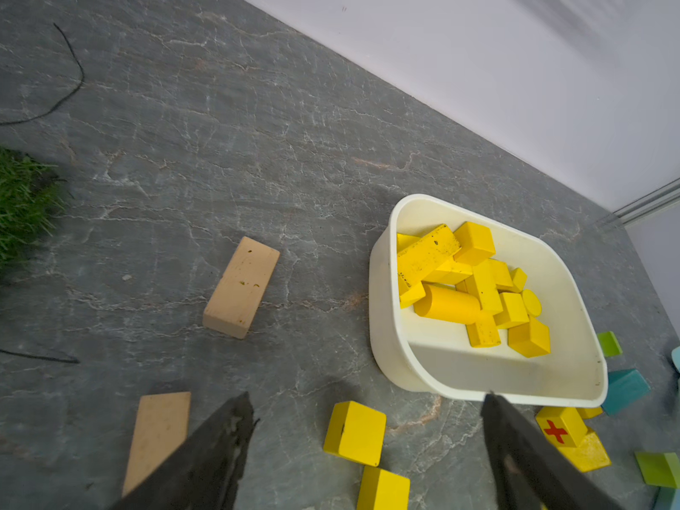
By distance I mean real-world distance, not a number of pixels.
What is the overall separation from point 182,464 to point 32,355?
6.54 inches

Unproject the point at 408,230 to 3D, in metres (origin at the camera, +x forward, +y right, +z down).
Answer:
(0.289, 0.071, -0.023)

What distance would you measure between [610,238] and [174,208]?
0.78 m

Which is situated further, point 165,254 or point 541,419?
point 541,419

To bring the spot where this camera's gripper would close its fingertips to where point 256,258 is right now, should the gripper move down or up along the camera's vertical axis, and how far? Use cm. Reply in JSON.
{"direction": "up", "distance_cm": 4.7}

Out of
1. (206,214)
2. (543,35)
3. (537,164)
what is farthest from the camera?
(537,164)

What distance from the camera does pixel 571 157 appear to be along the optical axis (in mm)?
568

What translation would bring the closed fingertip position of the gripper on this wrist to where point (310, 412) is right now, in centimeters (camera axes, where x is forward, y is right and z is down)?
(11.6, -2.7, 5.8)

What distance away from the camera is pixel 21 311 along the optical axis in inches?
6.96

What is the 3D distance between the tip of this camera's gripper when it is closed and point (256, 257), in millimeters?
144

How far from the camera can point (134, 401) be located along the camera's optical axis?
7.02 inches

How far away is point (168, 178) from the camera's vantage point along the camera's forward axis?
24.5cm

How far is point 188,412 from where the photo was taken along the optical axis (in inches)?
6.83

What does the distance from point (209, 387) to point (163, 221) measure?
0.398 feet

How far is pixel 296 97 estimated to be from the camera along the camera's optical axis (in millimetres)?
350

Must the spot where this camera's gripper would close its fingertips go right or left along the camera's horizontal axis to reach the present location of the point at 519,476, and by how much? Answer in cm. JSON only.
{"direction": "right", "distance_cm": 4.0}

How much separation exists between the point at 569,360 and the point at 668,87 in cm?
52.5

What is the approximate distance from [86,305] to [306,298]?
0.14m

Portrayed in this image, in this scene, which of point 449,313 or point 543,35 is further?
point 543,35

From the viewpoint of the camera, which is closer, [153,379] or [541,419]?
[153,379]

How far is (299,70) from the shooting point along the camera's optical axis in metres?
0.38

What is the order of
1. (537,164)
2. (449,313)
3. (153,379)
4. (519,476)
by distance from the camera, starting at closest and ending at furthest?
(519,476) → (153,379) → (449,313) → (537,164)

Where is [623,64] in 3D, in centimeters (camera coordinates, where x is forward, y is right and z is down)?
(43.5, 46.6, -29.3)

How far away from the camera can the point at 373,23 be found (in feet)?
1.39

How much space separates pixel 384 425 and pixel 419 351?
84mm

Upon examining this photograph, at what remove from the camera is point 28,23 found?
0.25 metres

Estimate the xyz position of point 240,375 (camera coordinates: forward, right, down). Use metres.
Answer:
(0.205, -0.068, 0.078)
